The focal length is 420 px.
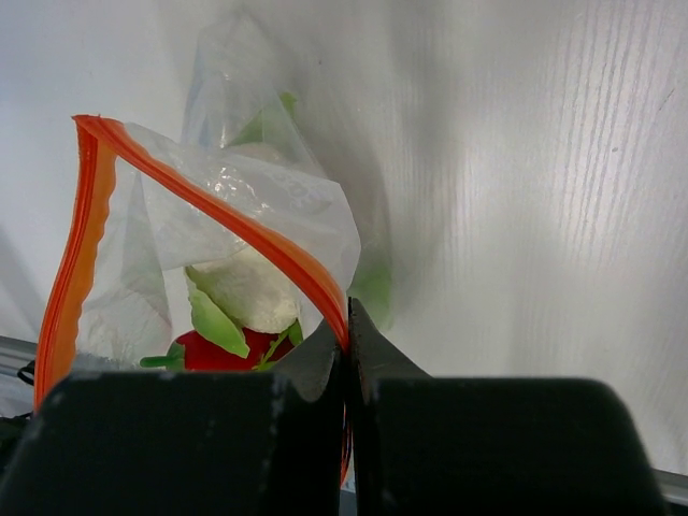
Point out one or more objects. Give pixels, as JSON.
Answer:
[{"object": "red chili pepper", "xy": [220, 352]}, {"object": "zipper strip", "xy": [263, 243]}]

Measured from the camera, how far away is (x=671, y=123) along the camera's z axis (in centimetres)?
20.7

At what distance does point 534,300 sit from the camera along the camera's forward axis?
0.934 ft

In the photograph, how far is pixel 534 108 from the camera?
225 millimetres

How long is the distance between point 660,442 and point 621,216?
204 millimetres

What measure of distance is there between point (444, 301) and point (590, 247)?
0.103 meters

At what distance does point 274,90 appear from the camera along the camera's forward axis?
10.51 inches

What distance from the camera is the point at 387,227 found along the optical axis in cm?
29.2

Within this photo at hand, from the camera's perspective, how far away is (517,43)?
0.701 feet

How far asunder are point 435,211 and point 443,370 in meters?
0.142

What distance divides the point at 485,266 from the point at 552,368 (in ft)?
0.329

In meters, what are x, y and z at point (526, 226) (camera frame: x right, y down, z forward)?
(0.114, -0.019, 0.261)

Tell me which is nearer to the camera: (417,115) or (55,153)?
(417,115)

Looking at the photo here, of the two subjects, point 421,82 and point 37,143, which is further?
point 37,143

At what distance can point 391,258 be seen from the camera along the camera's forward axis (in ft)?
0.995

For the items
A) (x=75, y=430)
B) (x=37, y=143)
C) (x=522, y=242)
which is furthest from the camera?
(x=37, y=143)

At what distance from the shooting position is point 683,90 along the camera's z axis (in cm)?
20.0

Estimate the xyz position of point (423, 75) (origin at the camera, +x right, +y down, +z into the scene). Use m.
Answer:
(0.045, -0.102, 0.236)
